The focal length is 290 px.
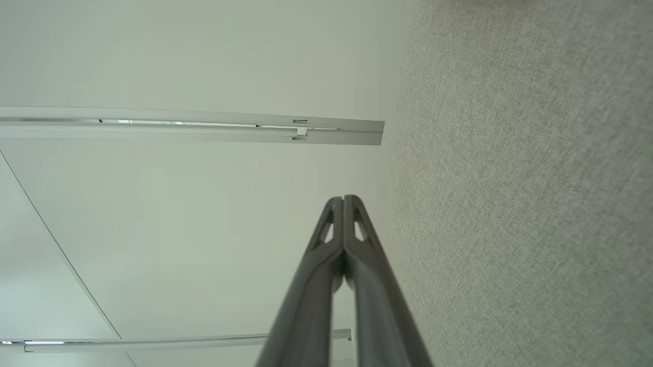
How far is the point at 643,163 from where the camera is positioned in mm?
100

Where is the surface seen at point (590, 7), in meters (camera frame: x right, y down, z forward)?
(0.116, -0.077, 0.118)

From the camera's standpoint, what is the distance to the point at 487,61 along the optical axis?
183 mm

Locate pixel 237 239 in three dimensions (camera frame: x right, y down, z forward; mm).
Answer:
(-292, 183, 964)

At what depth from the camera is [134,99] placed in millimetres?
696

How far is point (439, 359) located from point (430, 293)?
0.054m

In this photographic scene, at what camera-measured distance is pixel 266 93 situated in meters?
0.701

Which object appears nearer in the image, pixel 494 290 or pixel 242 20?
pixel 494 290

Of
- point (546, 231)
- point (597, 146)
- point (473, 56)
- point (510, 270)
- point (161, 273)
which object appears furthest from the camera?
point (161, 273)

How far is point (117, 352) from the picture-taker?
122.2 centimetres

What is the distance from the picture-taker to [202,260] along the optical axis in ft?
3.308

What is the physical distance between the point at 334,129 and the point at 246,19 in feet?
1.051

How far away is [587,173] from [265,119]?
0.692 m

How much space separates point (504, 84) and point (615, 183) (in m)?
0.083

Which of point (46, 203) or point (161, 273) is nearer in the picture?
point (46, 203)

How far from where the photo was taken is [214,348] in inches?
50.39

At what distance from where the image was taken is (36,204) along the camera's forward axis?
822 mm

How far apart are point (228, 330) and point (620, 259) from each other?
141.0 centimetres

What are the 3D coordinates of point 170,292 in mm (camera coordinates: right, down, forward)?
(-580, 405, 1086)

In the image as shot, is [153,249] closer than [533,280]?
No

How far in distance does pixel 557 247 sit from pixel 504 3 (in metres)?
0.144

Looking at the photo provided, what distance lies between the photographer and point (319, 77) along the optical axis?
68.4 cm

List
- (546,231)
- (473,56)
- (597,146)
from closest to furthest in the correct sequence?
(597,146) < (546,231) < (473,56)
